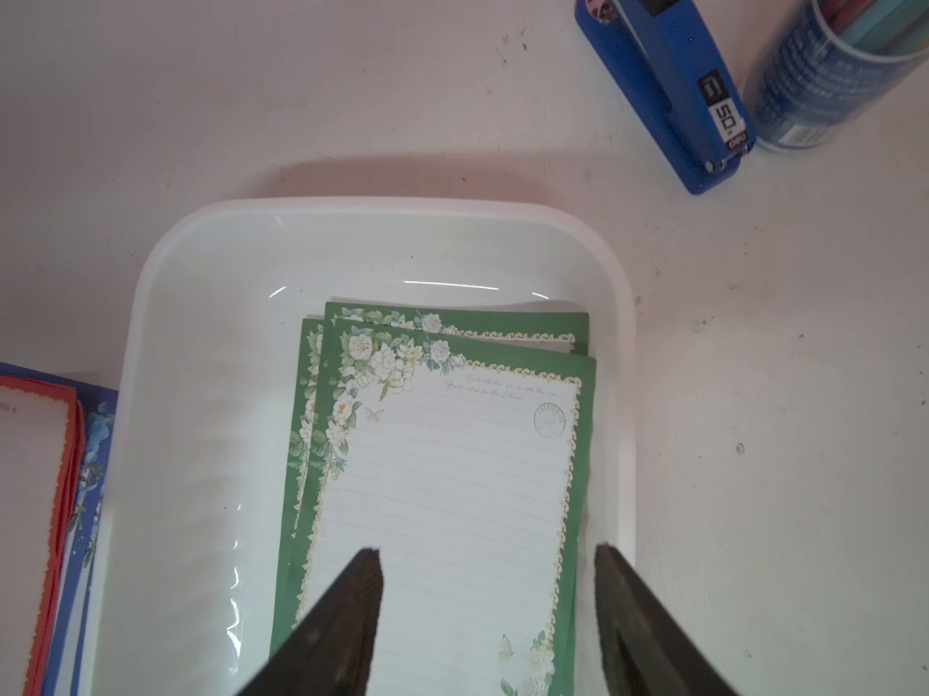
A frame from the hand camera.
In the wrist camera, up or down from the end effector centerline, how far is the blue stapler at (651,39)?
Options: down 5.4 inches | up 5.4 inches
up 5.4 inches
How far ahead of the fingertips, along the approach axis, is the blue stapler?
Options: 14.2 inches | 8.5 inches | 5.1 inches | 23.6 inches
8.5 inches
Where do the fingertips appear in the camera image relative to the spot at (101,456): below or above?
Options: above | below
below
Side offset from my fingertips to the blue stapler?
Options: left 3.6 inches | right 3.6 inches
right 3.6 inches
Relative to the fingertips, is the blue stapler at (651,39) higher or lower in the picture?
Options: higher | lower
higher
